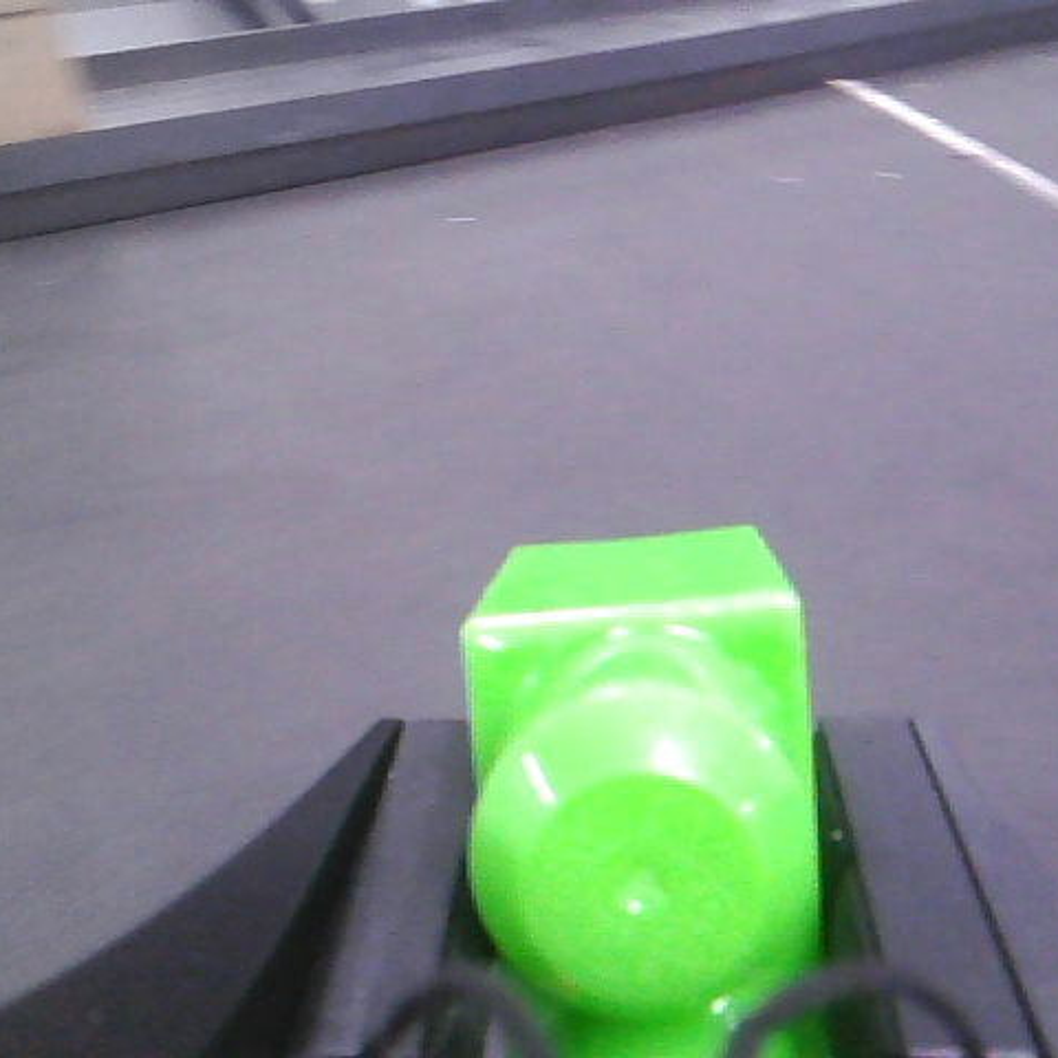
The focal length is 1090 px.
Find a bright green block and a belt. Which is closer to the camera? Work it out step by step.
Bright green block: pixel (640, 638), depth ≈ 10.1 cm
Belt: pixel (618, 329), depth ≈ 81.9 cm
Compare the depths: 10.1 < 81.9
Answer: bright green block
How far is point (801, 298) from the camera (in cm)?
86.1
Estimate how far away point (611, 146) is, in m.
1.06
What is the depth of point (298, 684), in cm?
55.8
